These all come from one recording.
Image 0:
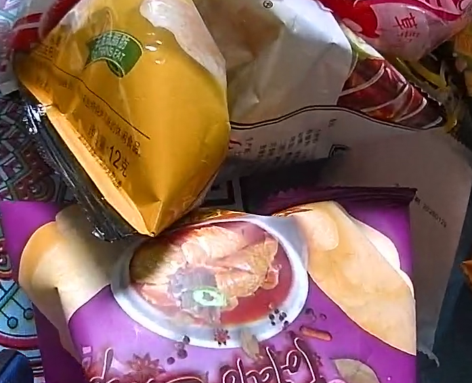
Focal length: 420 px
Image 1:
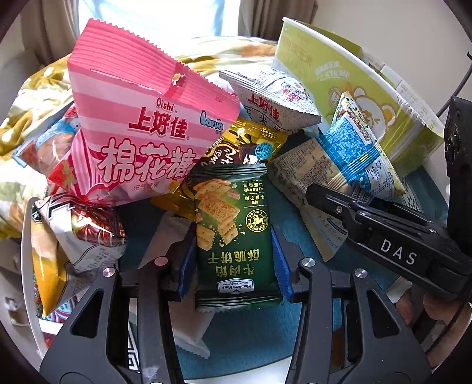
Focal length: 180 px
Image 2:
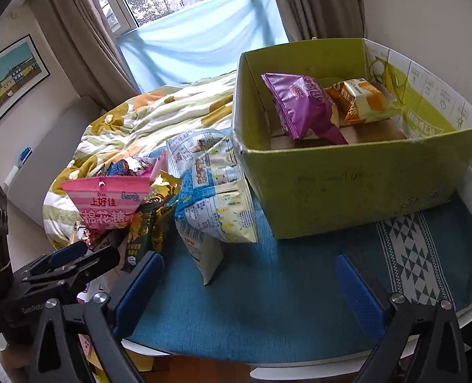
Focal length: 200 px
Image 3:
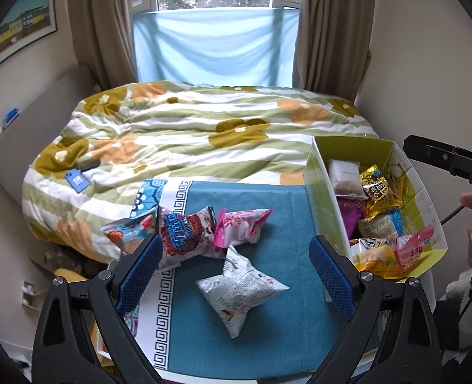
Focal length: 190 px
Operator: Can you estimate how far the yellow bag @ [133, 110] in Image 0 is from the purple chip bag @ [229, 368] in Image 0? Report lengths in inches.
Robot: Approximately 2.2 inches.
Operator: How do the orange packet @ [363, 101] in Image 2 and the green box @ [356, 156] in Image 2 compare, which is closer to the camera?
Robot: The green box.
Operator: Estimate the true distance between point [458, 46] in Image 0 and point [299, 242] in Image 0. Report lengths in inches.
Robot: Approximately 5.9 inches.
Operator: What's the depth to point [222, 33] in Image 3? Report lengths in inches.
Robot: Approximately 39.0 inches.
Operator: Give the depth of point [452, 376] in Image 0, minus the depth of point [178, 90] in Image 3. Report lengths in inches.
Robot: -37.2 inches.
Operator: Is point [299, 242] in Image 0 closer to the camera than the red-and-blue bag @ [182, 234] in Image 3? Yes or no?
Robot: Yes.
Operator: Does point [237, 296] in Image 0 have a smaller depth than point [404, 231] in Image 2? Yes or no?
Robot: Yes.
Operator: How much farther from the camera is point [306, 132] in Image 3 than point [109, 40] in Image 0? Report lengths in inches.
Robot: 29.3 inches.
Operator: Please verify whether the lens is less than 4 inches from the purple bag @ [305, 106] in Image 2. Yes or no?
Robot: No.
